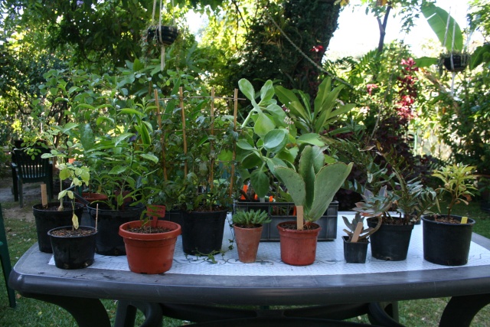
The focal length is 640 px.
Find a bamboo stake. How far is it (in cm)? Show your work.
Position in the image: (234, 141)
Endpoints: (230, 197), (236, 89)
Span in the image = sqrt((236 - 230)^2 + (197 - 89)^2) = 108 px
Actual span ≈ 39.5 cm
Distance = focal length * actual span / span in the image = 640 * 39.5 / 108 = 234.1 cm
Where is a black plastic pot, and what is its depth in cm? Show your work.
Position in the image: (112, 227)
Endpoints: (101, 253), (127, 204)
Span in the image = sqrt((127 - 101)^2 + (253 - 204)^2) = 55 px
Actual span ≈ 19.8 cm
Distance = focal length * actual span / span in the image = 640 * 19.8 / 55 = 230.4 cm
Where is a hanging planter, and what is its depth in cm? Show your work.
Position in the image: (163, 34)
Endpoints: (148, 34), (178, 35)
Span in the image = sqrt((178 - 148)^2 + (35 - 34)^2) = 30 px
Actual span ≈ 18.4 cm
Distance = focal length * actual span / span in the image = 640 * 18.4 / 30 = 392.5 cm
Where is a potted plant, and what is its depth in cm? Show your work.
Position in the image: (272, 152)
Endpoints: (247, 80), (278, 240)
Span in the image = sqrt((278 - 247)^2 + (240 - 80)^2) = 163 px
Actual span ≈ 61.4 cm
Distance = focal length * actual span / span in the image = 640 * 61.4 / 163 = 241.1 cm
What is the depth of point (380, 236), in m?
2.235
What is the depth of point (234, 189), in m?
2.423
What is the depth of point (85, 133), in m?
2.319
